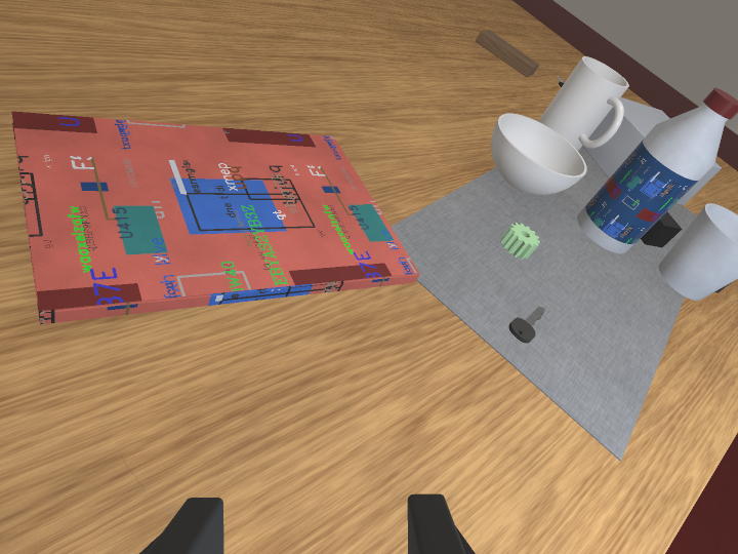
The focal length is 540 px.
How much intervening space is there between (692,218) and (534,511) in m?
0.590

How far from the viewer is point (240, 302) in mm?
336

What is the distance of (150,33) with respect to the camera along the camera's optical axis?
50.9cm

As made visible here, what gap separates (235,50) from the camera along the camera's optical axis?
55.2cm

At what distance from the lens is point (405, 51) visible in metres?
0.740

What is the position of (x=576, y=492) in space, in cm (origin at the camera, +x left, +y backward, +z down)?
(-13.1, -33.9, 13.6)

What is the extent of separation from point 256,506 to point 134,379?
9.0 cm

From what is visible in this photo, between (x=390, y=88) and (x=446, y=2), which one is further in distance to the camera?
(x=446, y=2)

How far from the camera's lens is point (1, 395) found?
0.246 metres

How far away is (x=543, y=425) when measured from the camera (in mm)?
367

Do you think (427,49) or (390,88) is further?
(427,49)

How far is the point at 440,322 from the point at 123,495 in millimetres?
234

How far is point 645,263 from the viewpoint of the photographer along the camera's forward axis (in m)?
0.591

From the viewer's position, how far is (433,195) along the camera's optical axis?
513 millimetres

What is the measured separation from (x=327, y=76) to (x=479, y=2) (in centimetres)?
65.3

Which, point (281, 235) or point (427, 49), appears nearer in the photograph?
point (281, 235)

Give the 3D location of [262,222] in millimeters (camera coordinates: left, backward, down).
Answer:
(75, -378, -39)
